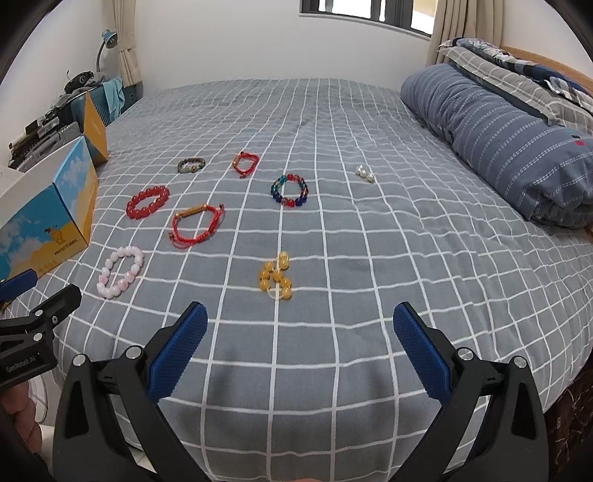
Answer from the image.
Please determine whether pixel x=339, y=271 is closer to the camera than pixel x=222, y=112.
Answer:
Yes
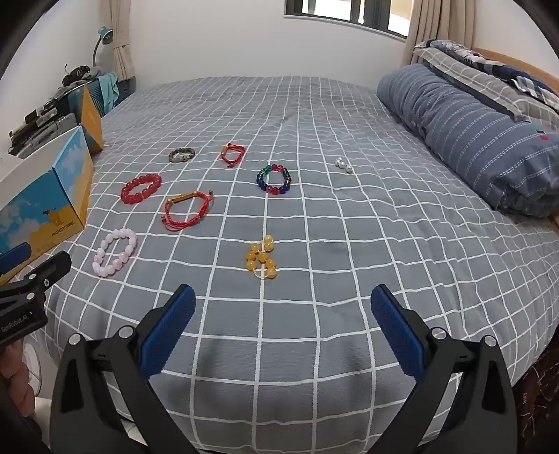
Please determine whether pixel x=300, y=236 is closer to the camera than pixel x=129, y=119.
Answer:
Yes
